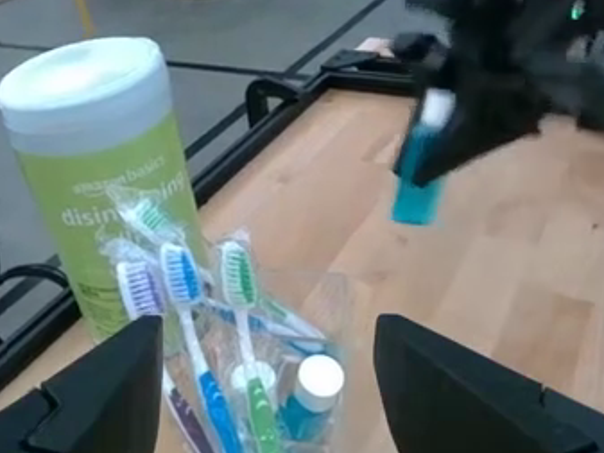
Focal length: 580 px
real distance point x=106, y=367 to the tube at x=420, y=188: 13.9in.
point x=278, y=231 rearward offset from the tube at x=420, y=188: 5.2in.
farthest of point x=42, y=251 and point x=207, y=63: Point x=207, y=63.
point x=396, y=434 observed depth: 3.9in.
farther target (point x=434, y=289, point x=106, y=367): Point x=434, y=289.
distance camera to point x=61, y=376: 2.9in.
